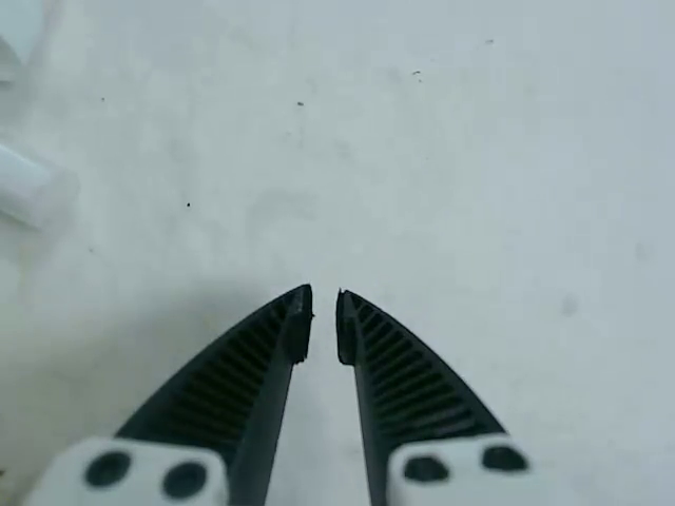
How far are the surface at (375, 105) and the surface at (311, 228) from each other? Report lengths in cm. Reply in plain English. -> ~5.7 centimetres
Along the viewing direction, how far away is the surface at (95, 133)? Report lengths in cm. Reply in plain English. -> 16.3 centimetres.
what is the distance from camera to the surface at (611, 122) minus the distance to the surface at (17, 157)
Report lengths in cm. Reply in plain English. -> 6.3 centimetres, approximately.
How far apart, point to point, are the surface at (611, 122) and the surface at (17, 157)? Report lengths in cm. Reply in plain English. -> Just about 23.1 centimetres.
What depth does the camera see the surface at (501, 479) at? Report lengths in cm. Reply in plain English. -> The depth is 7.3 centimetres.
